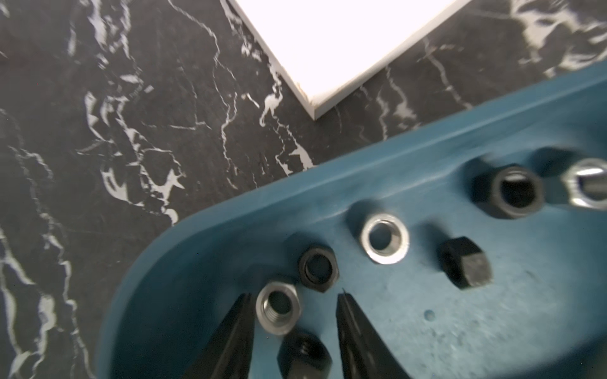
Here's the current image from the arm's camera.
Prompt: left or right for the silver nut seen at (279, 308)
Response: Left.

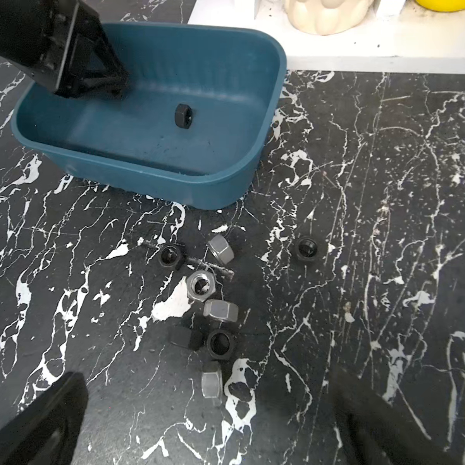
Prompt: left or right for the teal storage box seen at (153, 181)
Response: Left.

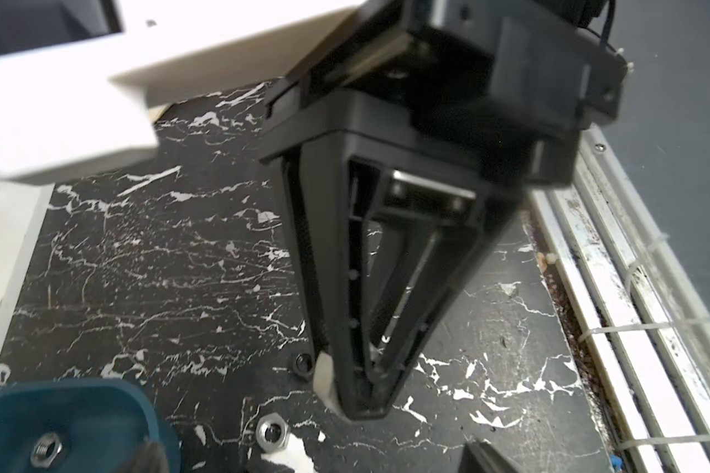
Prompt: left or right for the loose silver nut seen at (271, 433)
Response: Left.

